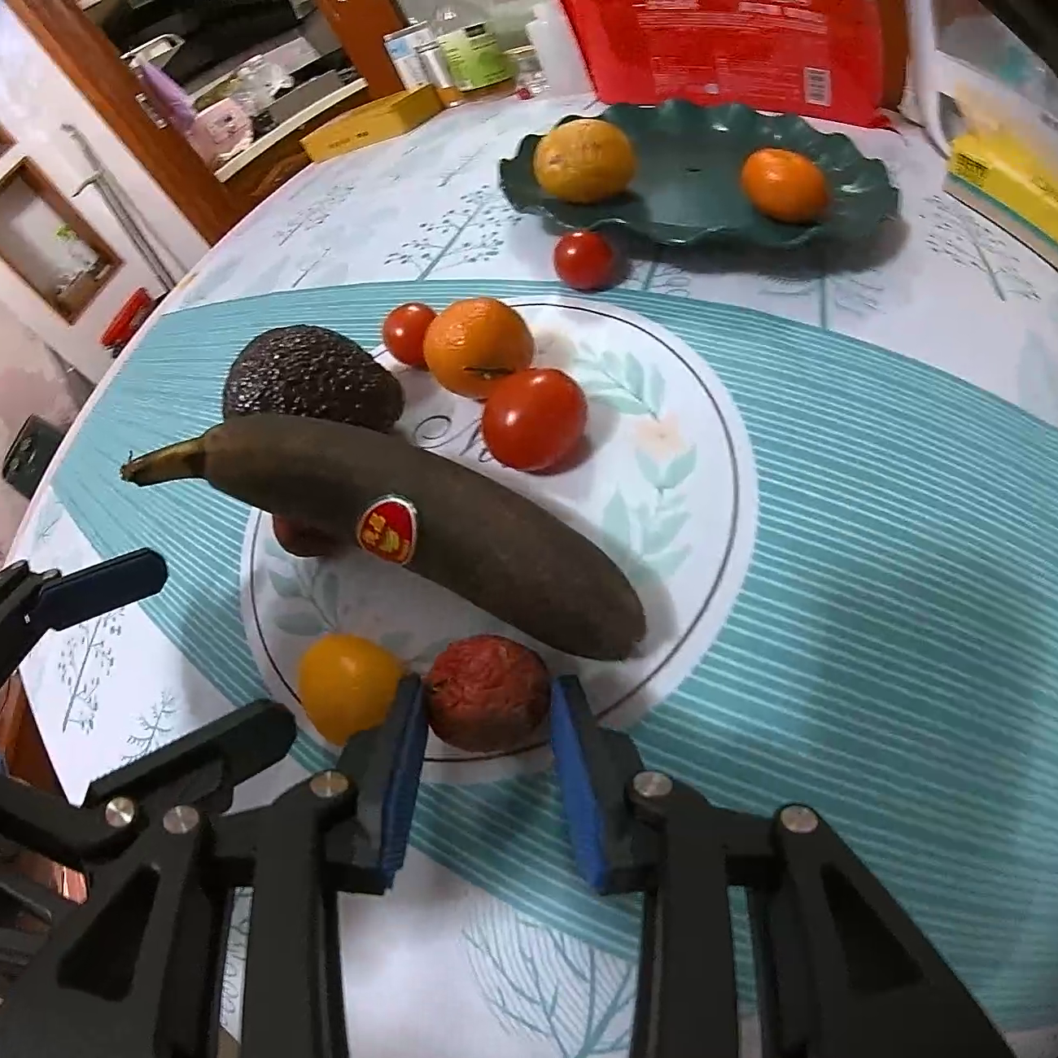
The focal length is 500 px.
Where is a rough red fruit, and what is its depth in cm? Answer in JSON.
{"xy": [486, 692], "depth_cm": 11.3}
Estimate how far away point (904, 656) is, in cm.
10.2
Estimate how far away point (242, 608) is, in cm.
19.0
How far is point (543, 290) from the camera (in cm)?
20.9
